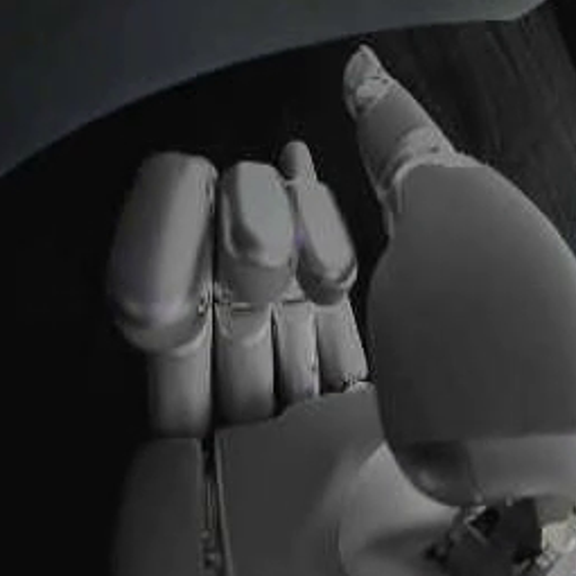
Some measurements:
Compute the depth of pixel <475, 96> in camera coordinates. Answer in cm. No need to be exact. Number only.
85

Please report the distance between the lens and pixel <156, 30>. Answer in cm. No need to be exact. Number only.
16

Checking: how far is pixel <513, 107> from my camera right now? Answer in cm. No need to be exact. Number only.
96

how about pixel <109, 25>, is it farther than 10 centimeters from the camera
yep

